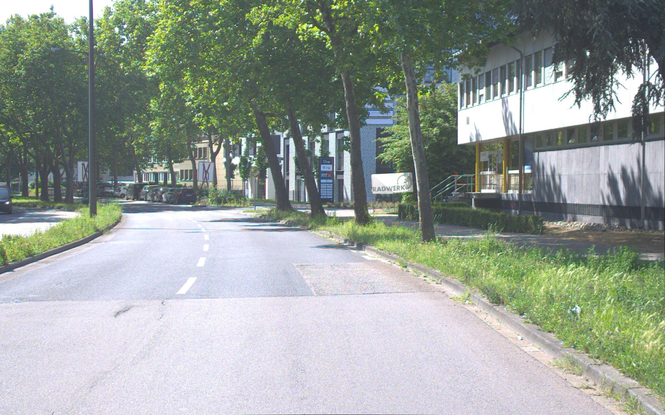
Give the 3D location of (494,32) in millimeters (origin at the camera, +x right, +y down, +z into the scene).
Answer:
(3313, -3423, 23907)

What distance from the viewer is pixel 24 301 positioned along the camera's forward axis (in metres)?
15.5

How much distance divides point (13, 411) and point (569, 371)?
4.23 metres

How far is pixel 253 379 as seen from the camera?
9.03 m

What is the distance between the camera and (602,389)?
842cm

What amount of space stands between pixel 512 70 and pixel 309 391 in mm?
50533

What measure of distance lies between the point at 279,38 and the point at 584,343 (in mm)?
40381

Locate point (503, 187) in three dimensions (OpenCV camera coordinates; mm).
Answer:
(9082, -838, 62304)

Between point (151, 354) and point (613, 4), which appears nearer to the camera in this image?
point (151, 354)

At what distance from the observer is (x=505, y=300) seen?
13103 millimetres

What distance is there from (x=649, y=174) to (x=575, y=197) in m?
8.25

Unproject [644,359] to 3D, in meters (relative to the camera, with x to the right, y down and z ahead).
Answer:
(2.25, 1.11, 8.49)

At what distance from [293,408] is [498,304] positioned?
563cm

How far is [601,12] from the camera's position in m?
25.7

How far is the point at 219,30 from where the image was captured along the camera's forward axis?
45625mm

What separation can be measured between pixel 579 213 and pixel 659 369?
4108 centimetres

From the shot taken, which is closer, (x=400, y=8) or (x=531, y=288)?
(x=531, y=288)

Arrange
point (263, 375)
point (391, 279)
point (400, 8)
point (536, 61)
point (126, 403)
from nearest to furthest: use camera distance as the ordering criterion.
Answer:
point (126, 403) → point (263, 375) → point (391, 279) → point (400, 8) → point (536, 61)

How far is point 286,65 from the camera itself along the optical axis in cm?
4848

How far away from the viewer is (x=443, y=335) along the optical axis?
11.4 meters

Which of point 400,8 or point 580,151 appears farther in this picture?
point 580,151

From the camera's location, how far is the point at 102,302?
15.1 metres

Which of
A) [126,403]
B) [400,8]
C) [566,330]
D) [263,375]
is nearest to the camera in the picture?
[126,403]
